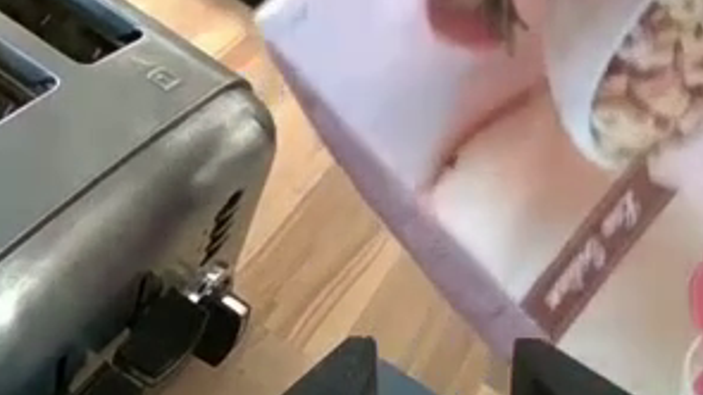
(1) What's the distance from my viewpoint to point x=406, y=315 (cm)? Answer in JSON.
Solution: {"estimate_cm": 50}
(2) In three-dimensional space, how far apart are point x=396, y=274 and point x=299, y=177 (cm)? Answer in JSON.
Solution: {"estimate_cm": 10}
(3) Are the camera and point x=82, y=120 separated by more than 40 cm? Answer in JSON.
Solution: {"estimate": false}
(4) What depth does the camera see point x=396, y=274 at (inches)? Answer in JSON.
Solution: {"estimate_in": 21}
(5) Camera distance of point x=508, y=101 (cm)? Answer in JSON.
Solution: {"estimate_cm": 26}
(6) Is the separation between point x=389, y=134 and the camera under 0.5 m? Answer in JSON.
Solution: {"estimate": true}
